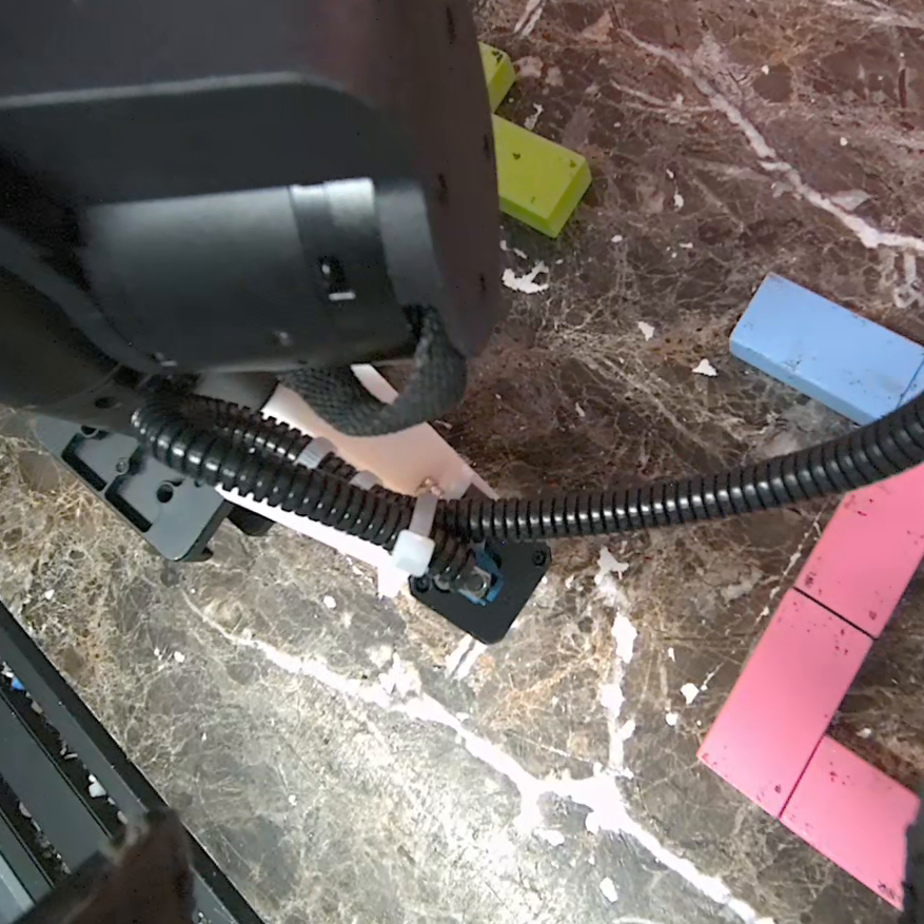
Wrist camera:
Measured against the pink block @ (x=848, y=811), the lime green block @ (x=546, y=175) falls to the left in the image.
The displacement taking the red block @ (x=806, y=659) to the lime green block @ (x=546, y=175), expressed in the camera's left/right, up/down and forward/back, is 8.3 centimetres to the left, 16.8 centimetres up and 6.8 centimetres forward.
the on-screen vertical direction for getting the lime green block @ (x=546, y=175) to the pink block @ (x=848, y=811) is down
